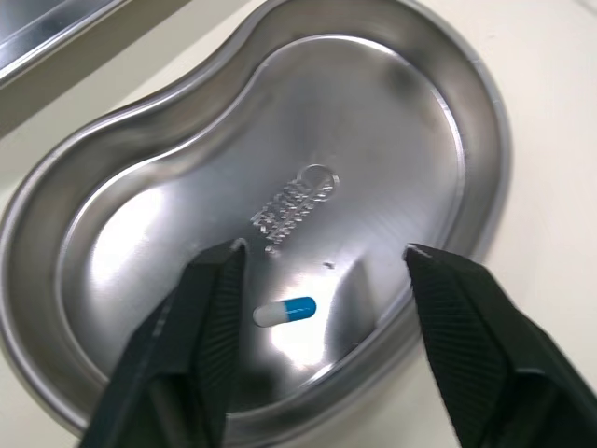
Comparing pixel (496,339) with the blue-white capsule at (284,311), the object at greater depth is the blue-white capsule at (284,311).
From the viewpoint of this photo, pixel (56,270) is 11 cm away.
Between pixel (160,247) and pixel (196,287), the more distant from the lens is pixel (160,247).
Along the camera's viewing axis, pixel (186,133) is 13 cm out.
In terms of distance to the camera, between pixel (143,148) and pixel (270,59) the larger belongs to pixel (270,59).
In the real scene, pixel (160,247) and pixel (186,133) are separated by 4 cm, point to point.
